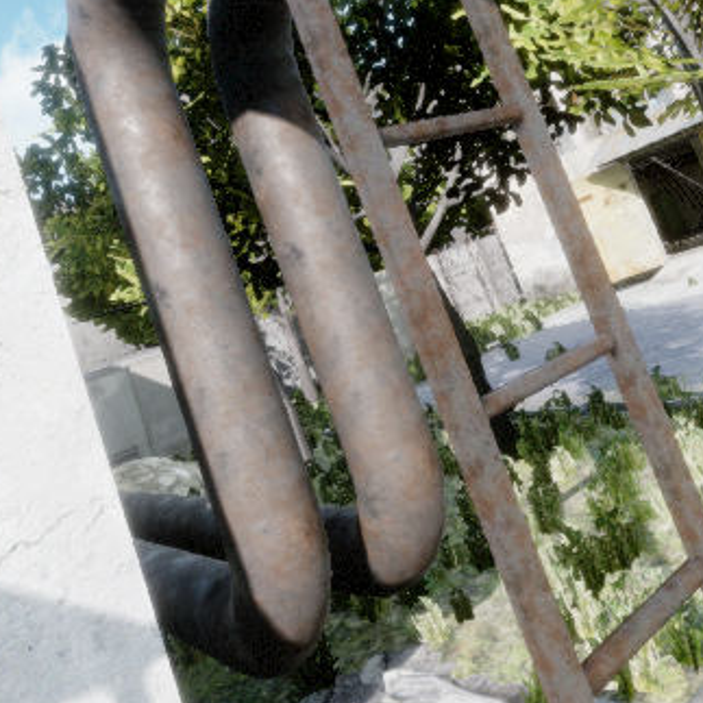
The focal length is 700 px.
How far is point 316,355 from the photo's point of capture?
4608mm

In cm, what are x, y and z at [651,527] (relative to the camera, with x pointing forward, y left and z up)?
(670, -262, -146)

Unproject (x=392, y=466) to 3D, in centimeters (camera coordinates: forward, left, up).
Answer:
(452, -24, -66)

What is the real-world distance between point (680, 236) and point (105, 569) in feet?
125

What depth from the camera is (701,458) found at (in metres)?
7.18

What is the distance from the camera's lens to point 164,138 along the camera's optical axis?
3.87 metres

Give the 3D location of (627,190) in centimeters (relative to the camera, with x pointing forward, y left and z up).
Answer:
(2462, -976, 590)

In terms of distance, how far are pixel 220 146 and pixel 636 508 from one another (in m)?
11.3

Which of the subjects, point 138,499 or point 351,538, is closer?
point 351,538

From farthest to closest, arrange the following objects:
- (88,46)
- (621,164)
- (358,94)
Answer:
(621,164) > (88,46) > (358,94)

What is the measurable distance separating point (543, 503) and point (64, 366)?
18.9 ft

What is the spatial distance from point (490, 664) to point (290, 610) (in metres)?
2.08

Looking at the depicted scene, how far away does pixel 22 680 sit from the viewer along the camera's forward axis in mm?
2861

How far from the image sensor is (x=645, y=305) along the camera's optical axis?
65.2 ft

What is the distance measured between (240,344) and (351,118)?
70.4 inches

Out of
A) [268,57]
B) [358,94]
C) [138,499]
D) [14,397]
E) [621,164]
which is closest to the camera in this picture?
[358,94]

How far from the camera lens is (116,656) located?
10.0 feet

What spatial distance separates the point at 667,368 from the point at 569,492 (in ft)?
16.2

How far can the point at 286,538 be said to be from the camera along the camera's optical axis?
4.02 m

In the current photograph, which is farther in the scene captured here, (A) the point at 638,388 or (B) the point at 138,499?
(B) the point at 138,499

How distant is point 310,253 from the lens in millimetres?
4432

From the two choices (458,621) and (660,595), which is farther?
(458,621)

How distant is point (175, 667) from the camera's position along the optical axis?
23.9 feet
